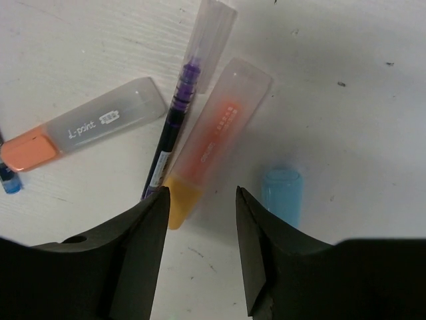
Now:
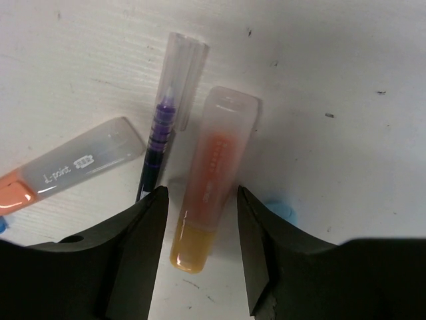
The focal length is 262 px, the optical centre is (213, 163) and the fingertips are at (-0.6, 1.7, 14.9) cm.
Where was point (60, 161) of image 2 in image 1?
[86, 117]
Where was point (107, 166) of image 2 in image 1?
[132, 122]
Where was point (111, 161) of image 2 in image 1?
[136, 118]
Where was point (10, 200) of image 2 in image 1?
[32, 156]
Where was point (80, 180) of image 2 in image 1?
[104, 136]
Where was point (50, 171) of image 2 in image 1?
[75, 126]
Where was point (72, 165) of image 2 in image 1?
[97, 120]
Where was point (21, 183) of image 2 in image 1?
[45, 137]
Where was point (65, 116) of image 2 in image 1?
[94, 74]
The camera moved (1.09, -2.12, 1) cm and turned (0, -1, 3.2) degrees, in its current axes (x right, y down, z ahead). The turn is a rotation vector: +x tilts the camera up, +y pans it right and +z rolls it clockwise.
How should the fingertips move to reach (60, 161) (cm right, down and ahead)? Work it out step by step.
Same point in image 1: (86, 117)
Lens distortion: small
Without the rotation = (86, 117) rotated by (0, 1, -3.2) degrees = (89, 124)
Shift in y = 124 - 161 = -37 px
Pixels from centre = 124 - 163 = -39 px
Depth = (focal length × move down - pixels from centre × move ahead) / shift = (262 × (-2.12) - (-39) × 1) / (-37) = (-555.44 - (-39)) / (-37) = -516.44 / (-37) = 14.0 cm
Right of the camera = (x - centre x) × depth / focal length = (60 - 213) × 14.0 / 262 = -8.2 cm
Down from the camera = (y - centre y) × depth / focal length = (161 - 163) × 14.0 / 262 = -0.1 cm
From the fingertips = (right, down, depth) - fingertips = (-8.2, -0.1, 14.0) - (-0.6, 1.7, 14.9) = (-7.6, -1.8, -0.9) cm
Between the fingers? no
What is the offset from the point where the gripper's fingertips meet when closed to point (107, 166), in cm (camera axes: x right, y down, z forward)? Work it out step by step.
Same point in image 1: (132, 122)
Lens distortion: small
Without the rotation = (132, 122) rotated by (0, 1, -3.2) degrees = (135, 127)
Shift in y = 127 - 166 = -39 px
Pixels from centre = 127 - 163 = -36 px
Depth = (focal length × move down - pixels from centre × move ahead) / shift = (262 × (-2.12) - (-36) × 1) / (-39) = (-555.44 - (-36)) / (-39) = -519.44 / (-39) = 13.3 cm
Right of the camera = (x - centre x) × depth / focal length = (107 - 213) × 13.3 / 262 = -5.4 cm
Down from the camera = (y - centre y) × depth / focal length = (166 - 163) × 13.3 / 262 = 0.2 cm
From the fingertips = (right, down, depth) - fingertips = (-5.4, 0.2, 13.3) - (-0.6, 1.7, 14.9) = (-4.8, -1.5, -1.6) cm
Between the fingers? no
